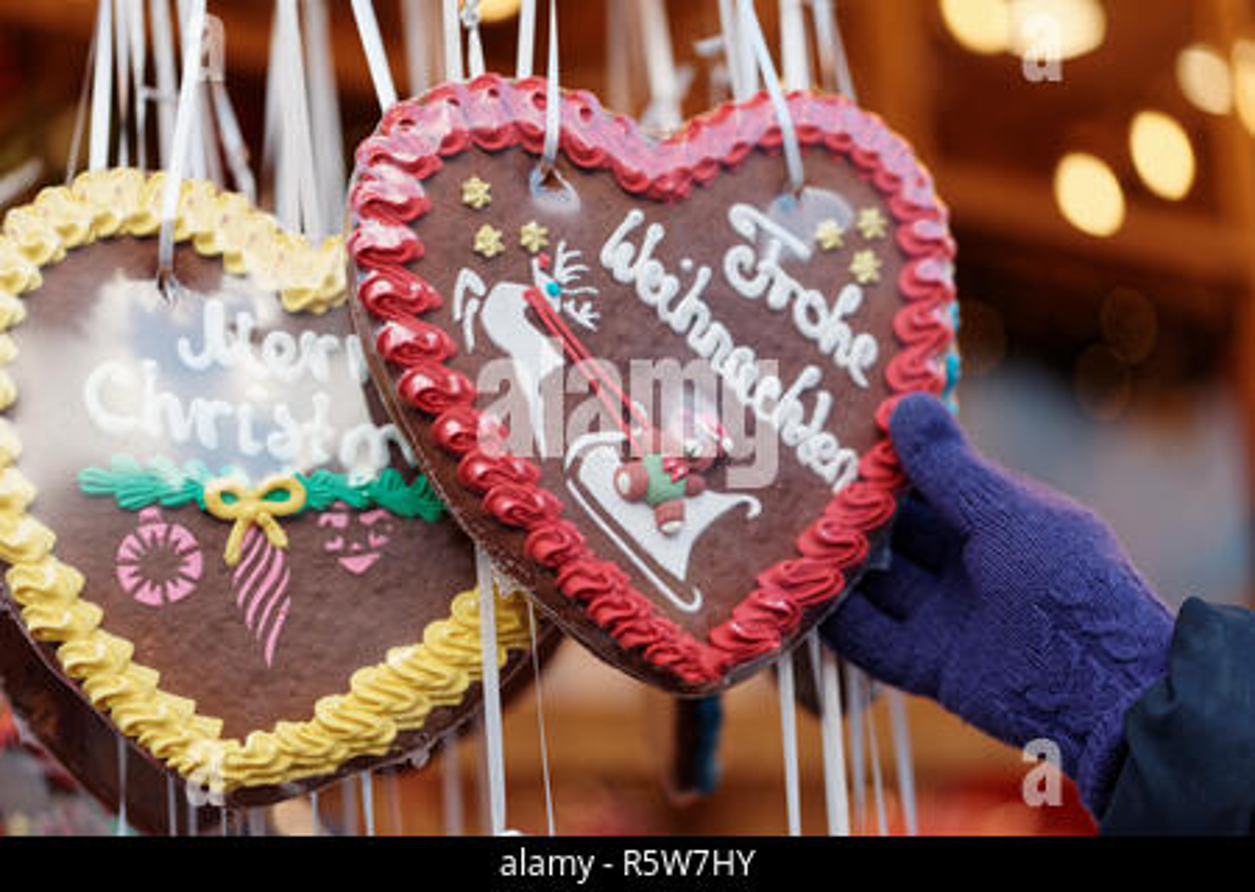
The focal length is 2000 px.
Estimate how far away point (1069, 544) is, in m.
0.630
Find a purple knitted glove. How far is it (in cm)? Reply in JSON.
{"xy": [1008, 609], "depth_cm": 64.0}
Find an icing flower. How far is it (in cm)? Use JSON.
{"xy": [160, 561], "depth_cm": 60.8}
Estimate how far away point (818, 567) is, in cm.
64.5
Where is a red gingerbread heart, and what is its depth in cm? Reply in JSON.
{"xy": [656, 355], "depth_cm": 63.7}
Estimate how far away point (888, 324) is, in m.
0.663
